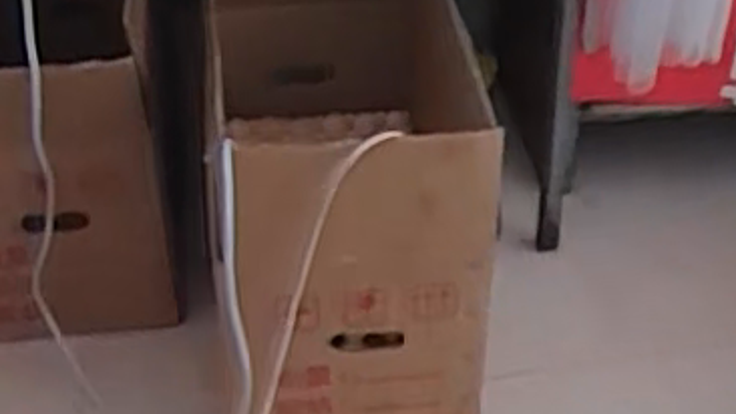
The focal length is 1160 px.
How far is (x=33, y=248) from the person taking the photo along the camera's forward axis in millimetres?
1585

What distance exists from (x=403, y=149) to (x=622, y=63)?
57.3 centimetres

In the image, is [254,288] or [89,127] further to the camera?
[89,127]

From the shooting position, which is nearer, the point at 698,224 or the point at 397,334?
the point at 397,334

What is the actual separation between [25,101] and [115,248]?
31.4 centimetres

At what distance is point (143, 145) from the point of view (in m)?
1.517

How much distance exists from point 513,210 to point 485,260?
0.637 metres

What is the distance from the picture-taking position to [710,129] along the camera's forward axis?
189.8 cm

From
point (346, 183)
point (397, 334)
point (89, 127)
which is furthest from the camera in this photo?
point (89, 127)

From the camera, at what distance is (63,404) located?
1.514 metres

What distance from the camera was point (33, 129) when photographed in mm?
1486

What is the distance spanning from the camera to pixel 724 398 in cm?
166.7

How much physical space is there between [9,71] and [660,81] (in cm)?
84.6

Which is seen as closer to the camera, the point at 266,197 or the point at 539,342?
the point at 266,197

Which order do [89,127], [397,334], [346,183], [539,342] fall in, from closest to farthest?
[346,183] → [397,334] → [89,127] → [539,342]

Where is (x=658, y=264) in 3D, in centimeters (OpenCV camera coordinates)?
(44.6, 8.8, 178.8)

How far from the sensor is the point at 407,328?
1.323m

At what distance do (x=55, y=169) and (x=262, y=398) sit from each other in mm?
457

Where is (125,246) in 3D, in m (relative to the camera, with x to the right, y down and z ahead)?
(-0.344, 0.056, 1.633)

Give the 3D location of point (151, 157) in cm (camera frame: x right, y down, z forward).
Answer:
(-28.7, -6.5, 152.9)

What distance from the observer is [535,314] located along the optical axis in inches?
67.86

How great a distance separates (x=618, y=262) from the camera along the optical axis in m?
1.795

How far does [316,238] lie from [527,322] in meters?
0.569
